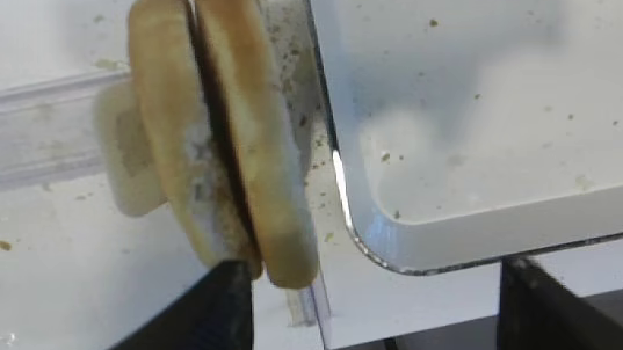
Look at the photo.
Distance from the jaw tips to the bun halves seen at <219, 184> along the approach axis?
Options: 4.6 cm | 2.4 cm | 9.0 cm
2.4 cm
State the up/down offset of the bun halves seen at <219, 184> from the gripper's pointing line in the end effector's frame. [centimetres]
Up: 1.7 cm.
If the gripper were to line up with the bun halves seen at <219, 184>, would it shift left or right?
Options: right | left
left
